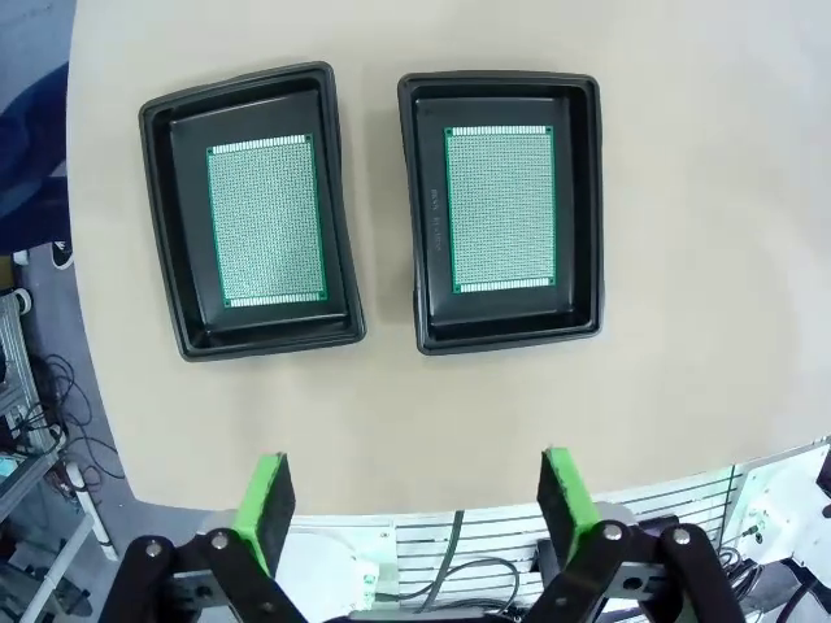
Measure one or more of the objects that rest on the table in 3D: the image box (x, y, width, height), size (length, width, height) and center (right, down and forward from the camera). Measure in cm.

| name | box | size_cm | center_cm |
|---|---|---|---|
| black plastic tray | [139, 62, 226, 299] | [19.1, 13.9, 3.0] | [-11.3, -6.6, 30.5] |
| black plastic tray | [399, 71, 203, 283] | [19.2, 13.8, 3.1] | [6.4, -7.0, 31.6] |

